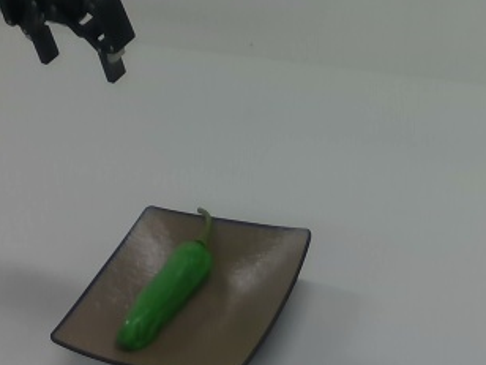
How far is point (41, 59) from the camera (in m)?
0.99
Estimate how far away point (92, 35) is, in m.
0.91
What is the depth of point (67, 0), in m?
0.90
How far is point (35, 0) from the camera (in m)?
0.92
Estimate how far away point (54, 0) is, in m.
0.91
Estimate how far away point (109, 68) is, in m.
0.94
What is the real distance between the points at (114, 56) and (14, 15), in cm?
12.1
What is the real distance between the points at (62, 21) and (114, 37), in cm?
6.4
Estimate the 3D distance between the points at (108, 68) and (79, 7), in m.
0.07
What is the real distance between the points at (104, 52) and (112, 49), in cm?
1.5
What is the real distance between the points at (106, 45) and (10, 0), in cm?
11.8
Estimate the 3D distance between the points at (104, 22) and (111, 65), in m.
0.06
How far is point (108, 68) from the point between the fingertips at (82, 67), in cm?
5.4
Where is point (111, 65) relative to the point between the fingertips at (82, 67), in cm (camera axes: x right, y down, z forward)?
3.7, 0.0, -4.2
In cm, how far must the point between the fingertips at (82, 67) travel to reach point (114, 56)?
6.4
